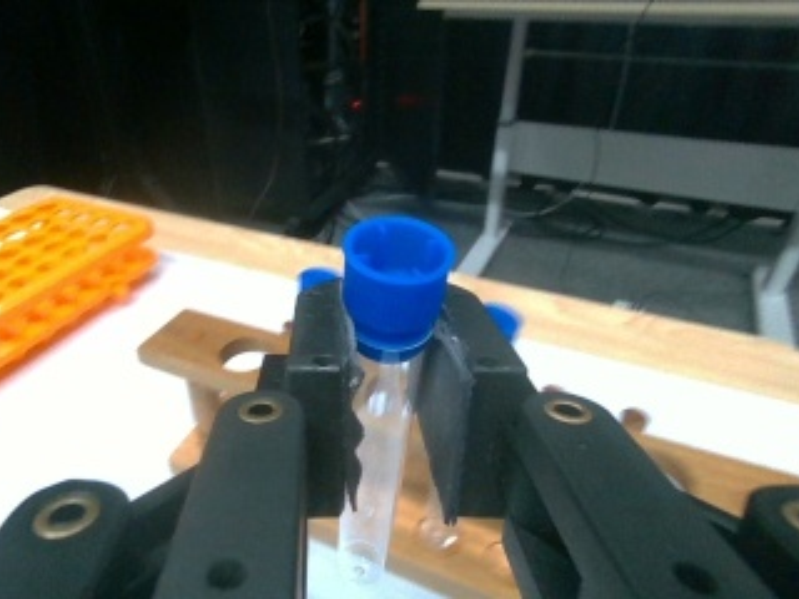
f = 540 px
What distance is the blue cap @ (x=398, y=248) from the camera at?
1) 2 cm
2) 4 cm
3) 1 cm
4) 8 cm
4
